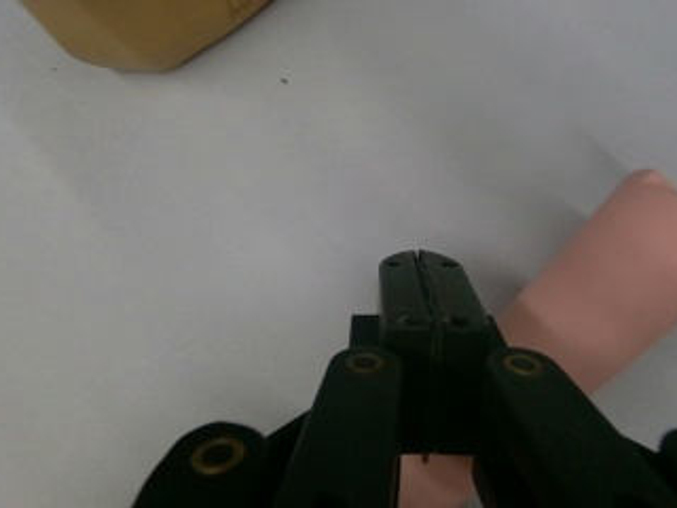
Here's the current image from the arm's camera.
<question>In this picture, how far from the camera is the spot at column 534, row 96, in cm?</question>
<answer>12.9</answer>
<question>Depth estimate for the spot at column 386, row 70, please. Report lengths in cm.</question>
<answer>13.5</answer>
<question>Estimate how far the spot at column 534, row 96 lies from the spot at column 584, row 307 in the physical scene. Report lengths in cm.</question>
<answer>6.5</answer>
